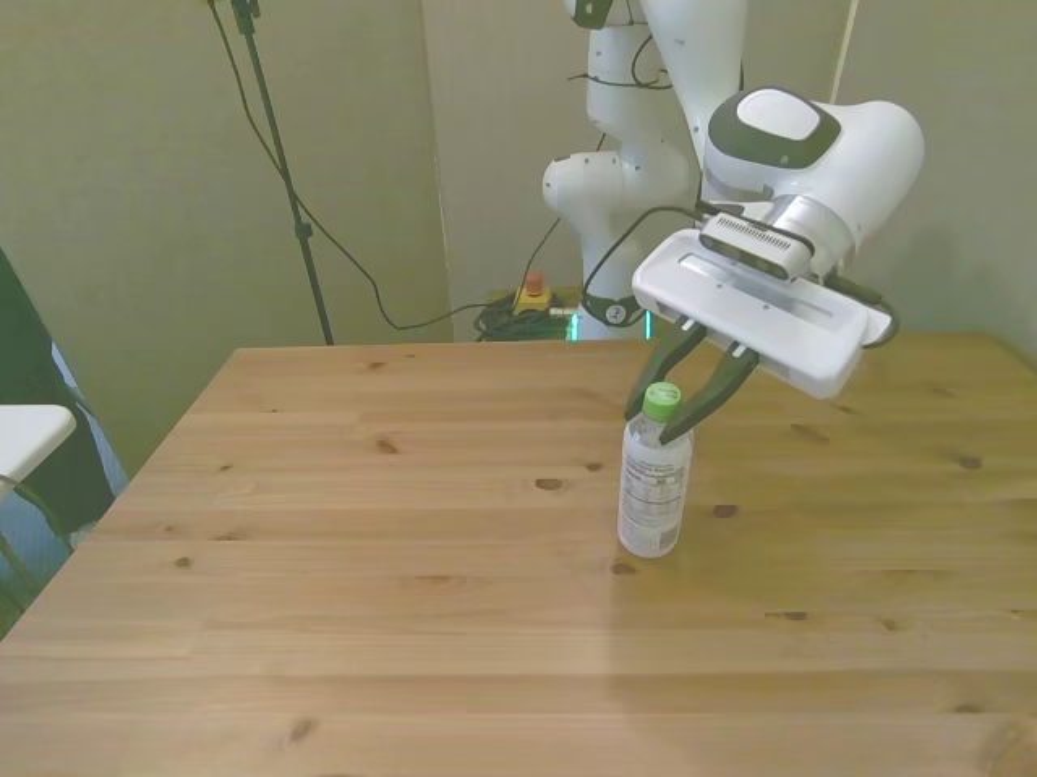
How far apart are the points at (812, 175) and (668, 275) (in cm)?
13.9
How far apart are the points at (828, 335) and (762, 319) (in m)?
0.05
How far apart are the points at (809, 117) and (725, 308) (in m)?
0.17
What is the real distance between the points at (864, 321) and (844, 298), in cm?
2.5
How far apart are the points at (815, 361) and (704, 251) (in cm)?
14.5
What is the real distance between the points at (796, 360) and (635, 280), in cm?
16.0
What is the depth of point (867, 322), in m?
0.47
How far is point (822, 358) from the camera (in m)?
0.47
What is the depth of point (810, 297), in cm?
49.4
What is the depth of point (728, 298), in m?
0.52
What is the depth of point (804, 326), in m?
0.48
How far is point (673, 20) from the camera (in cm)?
65.4
